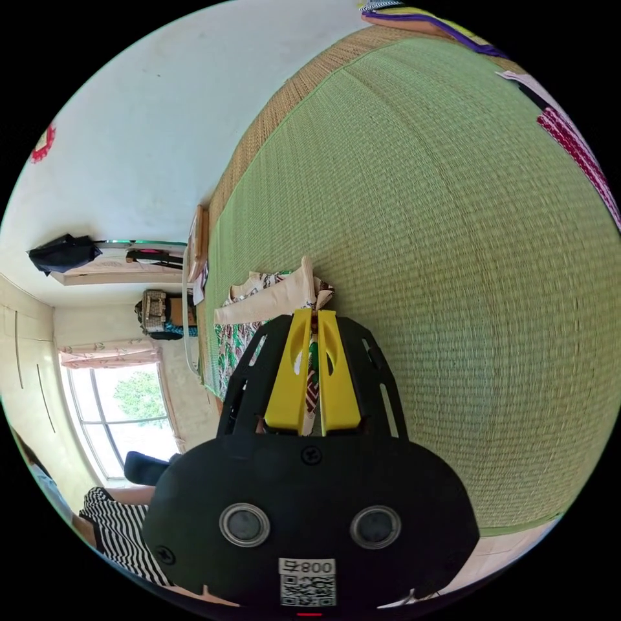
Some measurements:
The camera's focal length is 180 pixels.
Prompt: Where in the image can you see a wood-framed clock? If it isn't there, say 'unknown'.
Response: unknown

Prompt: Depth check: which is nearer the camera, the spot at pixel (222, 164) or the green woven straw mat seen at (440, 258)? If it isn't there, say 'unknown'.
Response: The green woven straw mat seen at (440, 258)

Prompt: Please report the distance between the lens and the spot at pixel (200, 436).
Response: 120.6 inches

